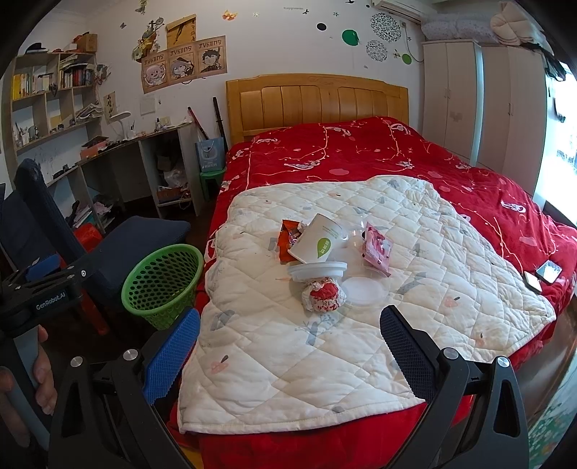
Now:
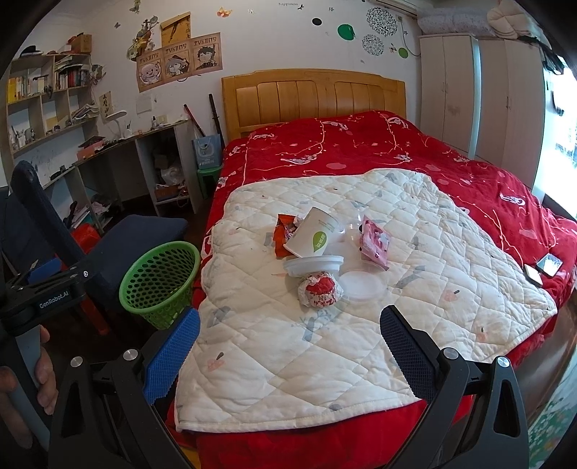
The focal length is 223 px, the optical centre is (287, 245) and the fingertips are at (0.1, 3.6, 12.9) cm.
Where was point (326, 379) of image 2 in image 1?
[328, 382]
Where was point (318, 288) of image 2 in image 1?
[322, 293]
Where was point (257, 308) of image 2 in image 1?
[260, 312]
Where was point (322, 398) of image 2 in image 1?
[325, 401]
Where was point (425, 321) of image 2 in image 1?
[425, 326]
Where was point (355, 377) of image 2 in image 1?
[357, 381]
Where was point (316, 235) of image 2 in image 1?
[320, 241]
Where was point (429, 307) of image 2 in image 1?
[429, 313]
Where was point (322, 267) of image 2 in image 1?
[326, 272]
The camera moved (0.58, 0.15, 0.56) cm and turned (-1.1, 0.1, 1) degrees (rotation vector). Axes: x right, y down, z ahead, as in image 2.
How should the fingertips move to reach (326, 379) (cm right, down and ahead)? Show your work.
In image 1: (328, 382)
Lens distortion: too large to triangulate
Depth by eye ≈ 21.2 cm
Right of the camera ≈ 4.2 cm
Down from the camera ≈ 14.8 cm
From the fingertips = (right, down, depth) − fingertips = (4.2, 14.8, 21.2) − (0.1, 3.6, 12.9) = (4.1, 11.2, 8.3) cm
Between the fingers? no
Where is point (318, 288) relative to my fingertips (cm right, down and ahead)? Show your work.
In image 1: (322, 293)
Lens distortion: small
With the camera's turn undone = (322, 293) rotated by (1.1, -0.1, -1) degrees = (322, 288)
Shift in x = 322 − 318 = 4 px, too small to triangulate
Depth by eye ≈ 29.2 cm
Right of the camera = (x − centre x) × depth ÷ focal length = (318 − 287) × 29.2 ÷ 223 = 4.1 cm
Down from the camera = (y − centre y) × depth ÷ focal length = (288 − 245) × 29.2 ÷ 223 = 5.6 cm
From the fingertips = (right, down, depth) − fingertips = (4.1, 5.6, 29.2) − (0.1, 3.6, 12.9) = (4.0, 2.0, 16.3) cm
Between the fingers? no
